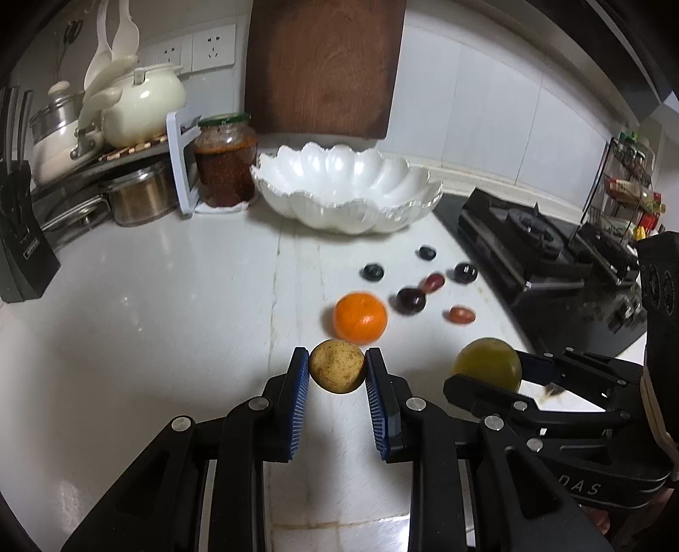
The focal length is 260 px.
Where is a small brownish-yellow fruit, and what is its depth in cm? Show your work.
Location: (335, 363)
Opposite edges: (336, 339), (336, 393)
Span in pixels = 393 − 339 = 54 px
True span ≈ 2.4 cm
Distance = focal length × true span ÷ span in pixels = 260 × 2.4 ÷ 54 = 11.6 cm
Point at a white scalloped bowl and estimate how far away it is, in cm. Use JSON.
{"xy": [340, 188], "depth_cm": 43.5}
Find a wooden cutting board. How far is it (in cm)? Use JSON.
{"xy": [298, 68], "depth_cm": 32.6}
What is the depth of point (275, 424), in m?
0.073
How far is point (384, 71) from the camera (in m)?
0.340
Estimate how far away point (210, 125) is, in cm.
27.9
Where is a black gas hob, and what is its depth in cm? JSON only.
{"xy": [557, 294], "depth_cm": 29.1}
